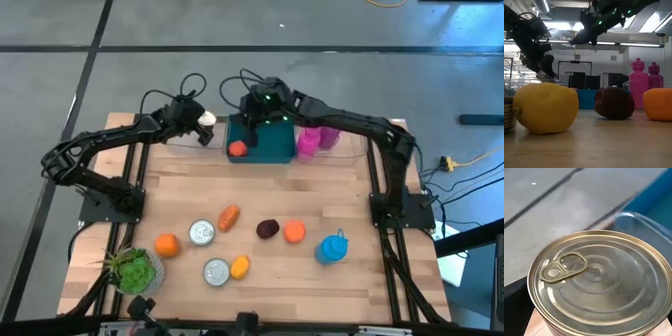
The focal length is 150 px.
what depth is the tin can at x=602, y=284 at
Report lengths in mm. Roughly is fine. 83mm or so.
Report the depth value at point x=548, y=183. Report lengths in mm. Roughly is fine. 1601mm or so.
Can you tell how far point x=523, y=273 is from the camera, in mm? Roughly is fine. That's 1141mm.
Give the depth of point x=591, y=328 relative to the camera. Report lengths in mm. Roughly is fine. The camera is 68mm from point x=591, y=328.
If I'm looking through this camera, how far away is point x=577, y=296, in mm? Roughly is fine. Maybe 78mm.
